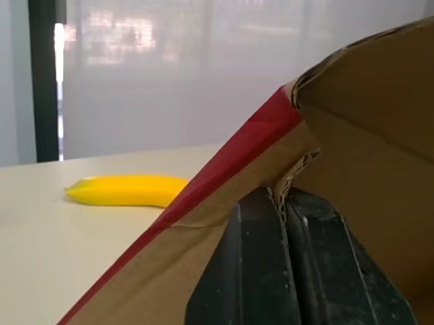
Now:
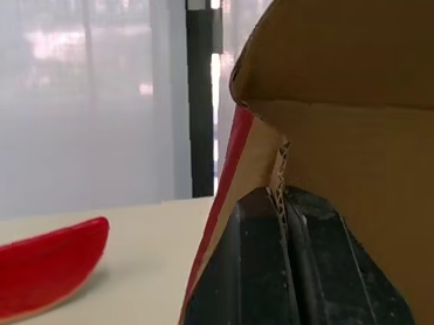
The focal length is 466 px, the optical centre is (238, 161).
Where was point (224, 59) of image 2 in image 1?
[68, 32]
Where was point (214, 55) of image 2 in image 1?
[58, 28]
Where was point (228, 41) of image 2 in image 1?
[72, 14]
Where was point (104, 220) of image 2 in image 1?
out of view
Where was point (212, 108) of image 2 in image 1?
[56, 82]
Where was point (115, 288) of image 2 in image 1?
out of view
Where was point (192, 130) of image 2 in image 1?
[35, 98]
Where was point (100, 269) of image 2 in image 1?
out of view
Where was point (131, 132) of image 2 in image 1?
out of view
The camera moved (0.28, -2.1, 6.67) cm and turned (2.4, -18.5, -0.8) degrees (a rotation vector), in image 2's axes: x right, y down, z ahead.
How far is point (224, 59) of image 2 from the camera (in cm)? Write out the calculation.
In image 1: (68, 32)
Lens distortion: small
Without the rotation = (68, 32) rotated by (-2.4, 18.5, 0.8) degrees = (228, 59)
Shift in x = 228 - 224 = 4 px, too small to triangulate
Estimated depth ≈ 75.1 cm
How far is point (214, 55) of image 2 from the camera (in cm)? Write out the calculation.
In image 1: (58, 28)
Lens distortion: small
Without the rotation = (58, 28) rotated by (-2.4, 18.5, 0.8) degrees = (219, 56)
Shift in x = 219 - 214 = 5 px, too small to triangulate
Estimated depth ≈ 74.3 cm
